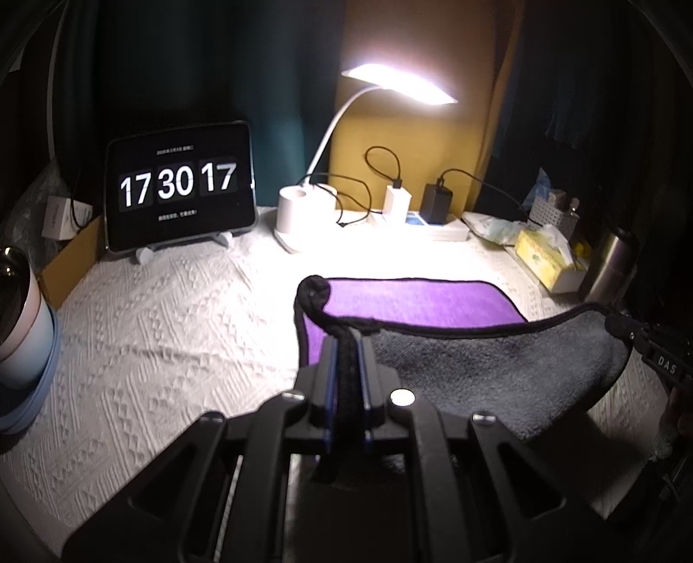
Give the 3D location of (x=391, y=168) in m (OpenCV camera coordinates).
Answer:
(0.083, -0.200, 0.444)

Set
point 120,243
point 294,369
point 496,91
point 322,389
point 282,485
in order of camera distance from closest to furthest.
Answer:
point 282,485
point 322,389
point 294,369
point 120,243
point 496,91

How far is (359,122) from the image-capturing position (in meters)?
0.39

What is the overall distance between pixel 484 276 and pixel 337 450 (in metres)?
0.38

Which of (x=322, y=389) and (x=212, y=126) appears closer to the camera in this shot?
(x=322, y=389)

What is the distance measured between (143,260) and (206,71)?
322 millimetres

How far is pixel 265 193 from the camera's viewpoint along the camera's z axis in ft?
1.47

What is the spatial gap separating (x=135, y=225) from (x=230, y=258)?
0.17m

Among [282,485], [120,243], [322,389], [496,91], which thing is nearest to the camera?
[282,485]

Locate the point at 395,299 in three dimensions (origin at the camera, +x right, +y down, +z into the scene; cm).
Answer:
(6.1, 2.3, 31.7)

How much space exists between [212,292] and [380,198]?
1.121ft

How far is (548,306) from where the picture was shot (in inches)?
13.51

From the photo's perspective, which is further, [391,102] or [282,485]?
[391,102]

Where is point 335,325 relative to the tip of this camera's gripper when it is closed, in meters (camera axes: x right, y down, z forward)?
(-0.005, -0.012, 0.001)

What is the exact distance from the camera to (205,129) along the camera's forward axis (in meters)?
0.33

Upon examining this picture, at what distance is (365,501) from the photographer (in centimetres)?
14.0

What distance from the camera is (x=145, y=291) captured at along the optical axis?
263mm

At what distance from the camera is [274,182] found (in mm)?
437

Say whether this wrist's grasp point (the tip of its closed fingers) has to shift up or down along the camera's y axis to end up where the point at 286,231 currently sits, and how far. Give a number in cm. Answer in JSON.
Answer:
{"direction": "up", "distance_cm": 10.7}

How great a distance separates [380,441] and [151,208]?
1.356ft

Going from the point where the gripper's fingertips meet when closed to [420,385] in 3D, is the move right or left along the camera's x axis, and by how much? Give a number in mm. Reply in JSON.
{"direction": "right", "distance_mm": 38}

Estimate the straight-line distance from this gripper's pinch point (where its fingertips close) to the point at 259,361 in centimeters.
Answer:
13.0

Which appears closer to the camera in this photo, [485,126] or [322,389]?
[322,389]

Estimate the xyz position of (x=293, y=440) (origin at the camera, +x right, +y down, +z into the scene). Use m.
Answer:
(-0.015, 0.046, 0.066)

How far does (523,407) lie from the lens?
113 millimetres

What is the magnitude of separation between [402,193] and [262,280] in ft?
0.84

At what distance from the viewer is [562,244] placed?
0.33 m
